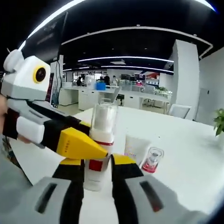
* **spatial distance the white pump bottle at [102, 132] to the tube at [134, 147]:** 5.6 in.
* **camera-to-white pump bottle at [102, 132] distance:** 3.9 in.
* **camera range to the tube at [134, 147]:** 8.3 in.
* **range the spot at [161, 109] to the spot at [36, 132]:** 182.7 in.
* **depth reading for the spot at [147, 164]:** 7.8 in.
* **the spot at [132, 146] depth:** 8.4 in.
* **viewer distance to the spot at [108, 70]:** 219.1 in.
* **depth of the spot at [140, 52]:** 143.8 in.
